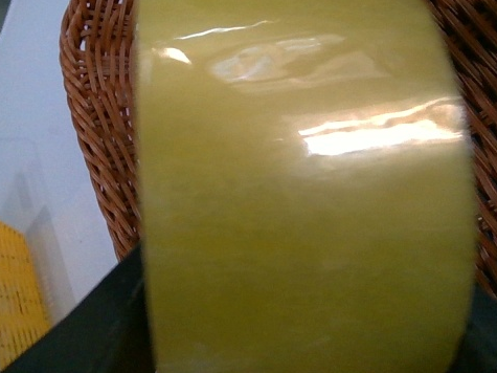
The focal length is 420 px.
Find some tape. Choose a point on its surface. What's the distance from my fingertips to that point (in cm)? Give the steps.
Where the fingertips would meet: at (273, 230), depth ≈ 10.0 cm
Tape: at (309, 197), depth ≈ 6.3 cm
Forward = object depth − fingertip depth = 6.3 − 10.0 = -3.7 cm
Right of the fingertips ≈ 0.3 cm
Down from the fingertips ≈ -1.3 cm
Straight-line distance = √(forward² + right² + down²) = √((-3.7)² + 0.3² + (-1.3)²) = 3.9 cm
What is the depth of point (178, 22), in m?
0.069
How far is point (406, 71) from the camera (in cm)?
6.8
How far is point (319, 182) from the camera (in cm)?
6.3
